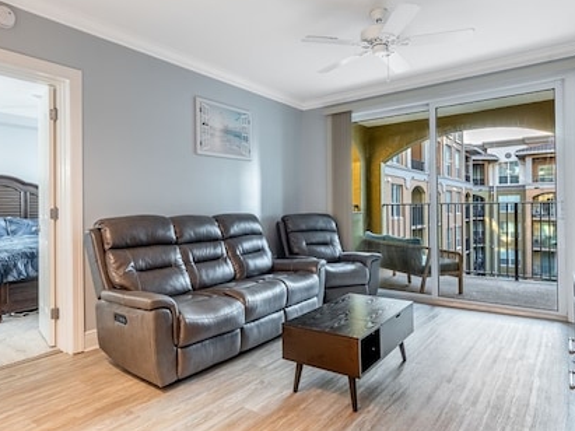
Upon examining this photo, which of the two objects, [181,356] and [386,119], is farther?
[386,119]

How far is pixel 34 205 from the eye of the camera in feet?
18.5

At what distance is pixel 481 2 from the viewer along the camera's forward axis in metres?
2.89

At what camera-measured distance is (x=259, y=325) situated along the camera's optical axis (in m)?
2.96

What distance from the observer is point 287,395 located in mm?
2332

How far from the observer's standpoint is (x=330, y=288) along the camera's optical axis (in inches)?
161

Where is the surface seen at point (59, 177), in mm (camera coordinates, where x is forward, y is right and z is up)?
(2837, -1761, 297)

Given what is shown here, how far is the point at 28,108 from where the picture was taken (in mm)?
5034

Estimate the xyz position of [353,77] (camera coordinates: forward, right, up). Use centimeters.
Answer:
(445, 71, 154)

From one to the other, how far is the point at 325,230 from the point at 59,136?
313cm

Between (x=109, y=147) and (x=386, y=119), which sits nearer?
(x=109, y=147)

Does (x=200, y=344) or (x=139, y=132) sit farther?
(x=139, y=132)

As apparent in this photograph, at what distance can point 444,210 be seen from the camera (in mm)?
4777

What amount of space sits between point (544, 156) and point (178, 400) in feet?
13.8

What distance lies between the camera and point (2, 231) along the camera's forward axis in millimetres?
4945

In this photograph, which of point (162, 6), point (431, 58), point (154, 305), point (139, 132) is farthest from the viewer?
point (431, 58)

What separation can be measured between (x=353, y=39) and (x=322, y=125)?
6.43 ft

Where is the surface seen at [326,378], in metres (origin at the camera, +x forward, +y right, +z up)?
(2.58, 0.24, -1.05)

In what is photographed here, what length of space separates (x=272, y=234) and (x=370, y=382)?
8.94 ft

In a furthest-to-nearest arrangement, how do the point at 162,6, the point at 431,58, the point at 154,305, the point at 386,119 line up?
the point at 386,119
the point at 431,58
the point at 162,6
the point at 154,305

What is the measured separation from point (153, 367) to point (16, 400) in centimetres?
80

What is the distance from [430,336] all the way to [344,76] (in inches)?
110

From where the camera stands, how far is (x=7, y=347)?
2923mm
